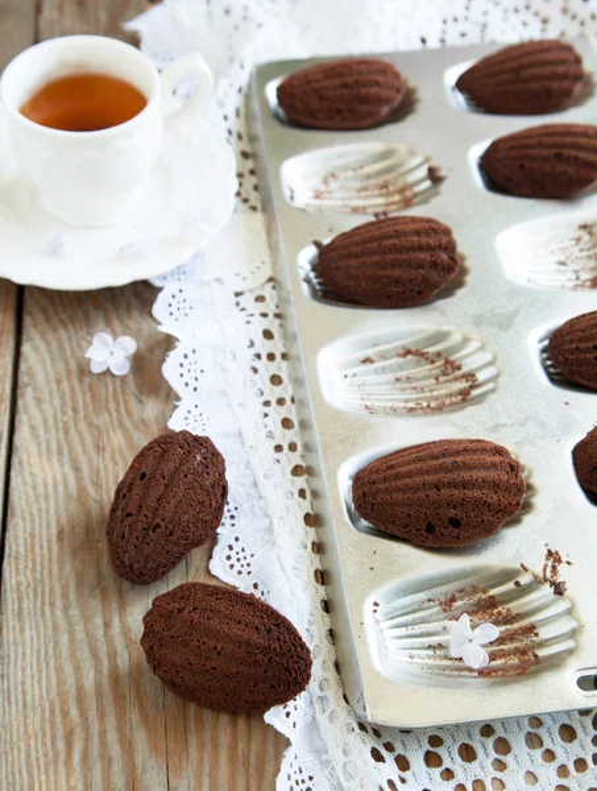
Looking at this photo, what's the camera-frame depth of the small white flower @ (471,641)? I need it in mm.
540 millimetres from the camera.

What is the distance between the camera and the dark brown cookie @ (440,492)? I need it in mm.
564 millimetres from the camera.

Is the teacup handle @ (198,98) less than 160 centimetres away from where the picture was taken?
Yes

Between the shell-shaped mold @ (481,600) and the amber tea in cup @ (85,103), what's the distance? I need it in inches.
Approximately 10.9 inches.

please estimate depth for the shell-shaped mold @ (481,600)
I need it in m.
The shell-shaped mold @ (481,600) sits about 0.560 metres away.

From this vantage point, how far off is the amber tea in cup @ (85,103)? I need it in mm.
Close to 629 millimetres.

